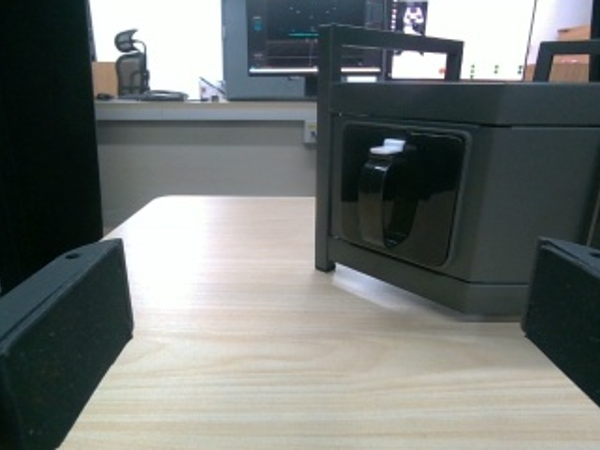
Seen from the camera, the black knob at pixel (385, 197) lies at a depth of 21.8 centimetres.
The surface at (85, 239) lies at roughly 130.1 centimetres from the camera.
The distance of the black knob at pixel (385, 197) from the surface at (565, 135) is about 9.1 centimetres.
The estimated distance from the surface at (225, 102) to the surface at (85, 239) is 71.6 centimetres.
